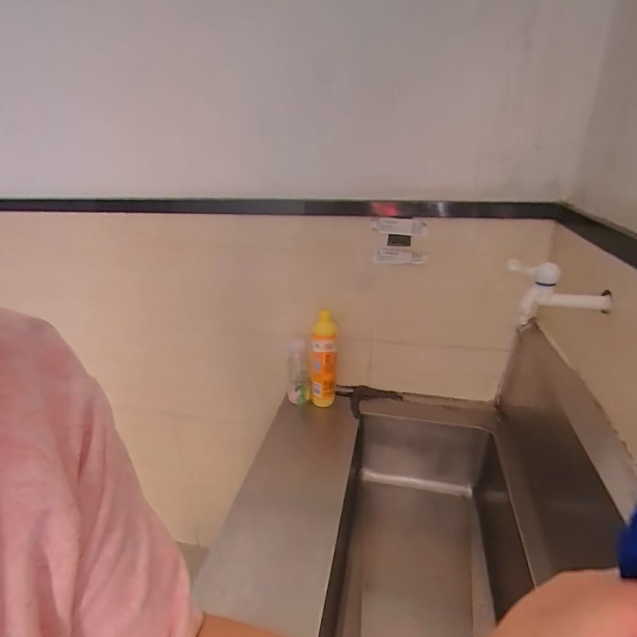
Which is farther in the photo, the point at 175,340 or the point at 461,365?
the point at 175,340

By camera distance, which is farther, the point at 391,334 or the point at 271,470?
the point at 391,334

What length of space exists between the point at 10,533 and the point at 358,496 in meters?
0.934

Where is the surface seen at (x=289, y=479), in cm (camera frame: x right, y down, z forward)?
(-5.7, 32.3, 79.8)

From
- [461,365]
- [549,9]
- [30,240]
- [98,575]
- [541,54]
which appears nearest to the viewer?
[98,575]

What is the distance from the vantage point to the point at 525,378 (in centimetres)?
88.0

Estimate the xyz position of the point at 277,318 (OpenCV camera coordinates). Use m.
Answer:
(-0.105, -0.001, 1.017)

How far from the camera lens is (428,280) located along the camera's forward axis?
0.888 m

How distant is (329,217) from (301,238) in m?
0.089

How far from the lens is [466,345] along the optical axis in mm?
916

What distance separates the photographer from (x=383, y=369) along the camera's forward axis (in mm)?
1004

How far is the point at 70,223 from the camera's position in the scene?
1020 mm

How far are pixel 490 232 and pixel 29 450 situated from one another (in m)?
0.814

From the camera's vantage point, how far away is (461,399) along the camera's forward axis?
38.46 inches

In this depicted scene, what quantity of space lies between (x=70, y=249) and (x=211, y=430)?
0.618 meters

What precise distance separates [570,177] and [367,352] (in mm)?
581

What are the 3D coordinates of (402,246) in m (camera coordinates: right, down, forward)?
(0.179, -0.154, 0.850)

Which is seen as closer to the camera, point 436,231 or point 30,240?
point 436,231

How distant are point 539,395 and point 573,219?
38.3cm

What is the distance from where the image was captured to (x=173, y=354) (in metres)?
1.130

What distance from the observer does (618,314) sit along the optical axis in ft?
1.808

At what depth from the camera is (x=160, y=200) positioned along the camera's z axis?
3.103 feet

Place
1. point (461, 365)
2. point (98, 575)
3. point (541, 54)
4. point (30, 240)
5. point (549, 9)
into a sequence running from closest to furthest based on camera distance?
point (98, 575)
point (549, 9)
point (541, 54)
point (461, 365)
point (30, 240)
